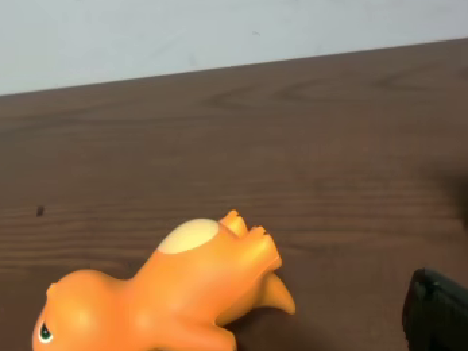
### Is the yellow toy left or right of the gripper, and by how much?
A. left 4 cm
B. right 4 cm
A.

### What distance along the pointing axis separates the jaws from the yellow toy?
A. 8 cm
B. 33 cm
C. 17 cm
A.

